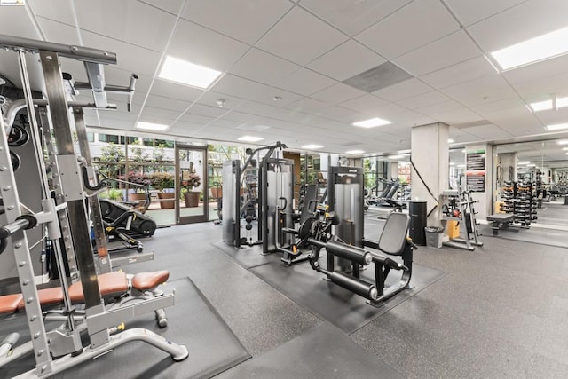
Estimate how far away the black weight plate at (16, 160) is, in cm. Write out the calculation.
Edges: (10, 151), (14, 171)
Actual span: about 17.9 cm
Apparent span = sqrt((14 - 10)^2 + (171 - 151)^2) = 20 px
Focal length: about 240 px
Distance from the camera = focal length * actual span / apparent span = 240 * 17.9 / 20 = 214.8 cm
